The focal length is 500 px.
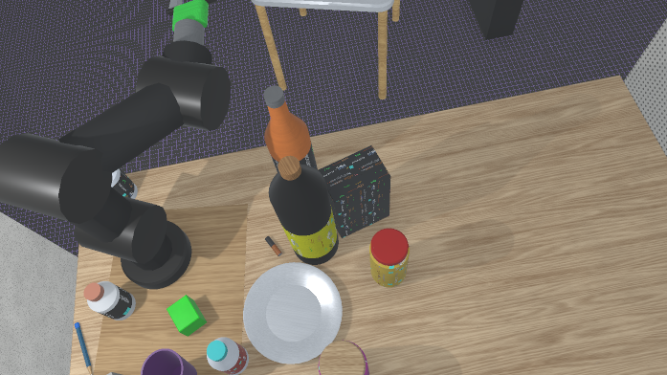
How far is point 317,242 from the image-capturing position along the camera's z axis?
0.84 meters

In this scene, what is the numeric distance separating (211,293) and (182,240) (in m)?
0.12

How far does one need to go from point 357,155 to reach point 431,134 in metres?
0.26

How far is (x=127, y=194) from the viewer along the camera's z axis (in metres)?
1.00

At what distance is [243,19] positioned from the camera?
2.08 m

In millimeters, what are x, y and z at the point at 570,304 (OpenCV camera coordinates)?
(398, 197, 872)

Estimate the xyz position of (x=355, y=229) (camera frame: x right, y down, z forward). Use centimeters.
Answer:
(4.1, 7.8, 94.6)

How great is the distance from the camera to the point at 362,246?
94.7 cm

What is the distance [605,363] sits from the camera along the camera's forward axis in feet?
2.72

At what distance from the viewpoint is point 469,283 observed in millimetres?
901

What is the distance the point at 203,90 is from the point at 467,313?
0.57 metres

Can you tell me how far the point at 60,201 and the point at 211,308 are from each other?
0.40 meters

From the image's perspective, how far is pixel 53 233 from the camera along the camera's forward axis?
5.623 ft

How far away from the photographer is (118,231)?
0.76 meters

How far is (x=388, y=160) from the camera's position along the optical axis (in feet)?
3.35

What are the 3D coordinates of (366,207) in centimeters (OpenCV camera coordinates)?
(5.6, 3.4, 88.0)

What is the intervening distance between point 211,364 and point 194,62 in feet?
1.55
